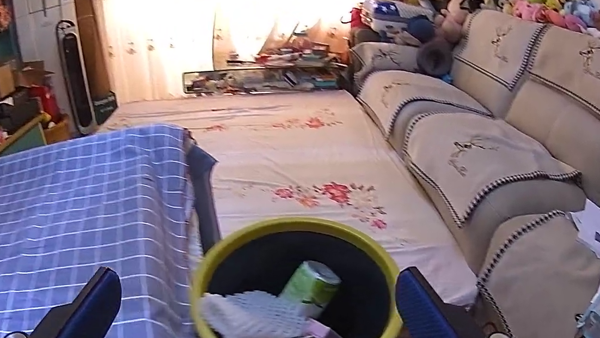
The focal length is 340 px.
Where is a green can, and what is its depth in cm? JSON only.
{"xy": [311, 282], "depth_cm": 40.0}
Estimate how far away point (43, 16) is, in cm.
200.6
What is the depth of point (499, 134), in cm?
103.5
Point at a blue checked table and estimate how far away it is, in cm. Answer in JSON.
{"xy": [16, 258], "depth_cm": 31.6}
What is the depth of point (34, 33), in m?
2.016
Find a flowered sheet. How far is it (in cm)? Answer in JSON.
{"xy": [288, 159], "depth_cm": 157.7}
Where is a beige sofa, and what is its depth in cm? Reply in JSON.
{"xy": [506, 148], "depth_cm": 93.7}
